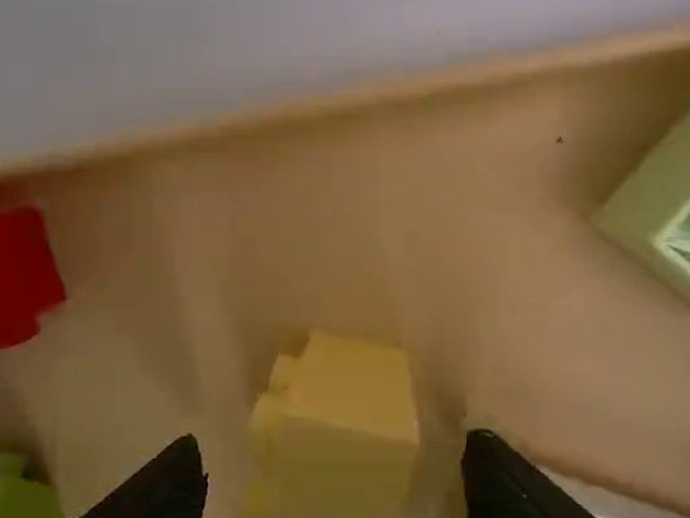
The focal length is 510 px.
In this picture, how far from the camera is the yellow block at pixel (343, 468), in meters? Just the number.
0.070
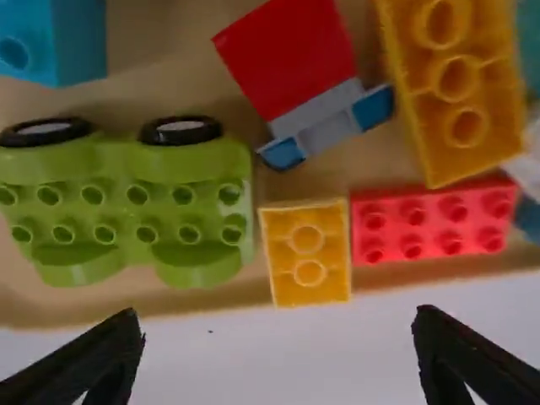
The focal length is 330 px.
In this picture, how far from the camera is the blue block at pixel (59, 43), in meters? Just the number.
0.091
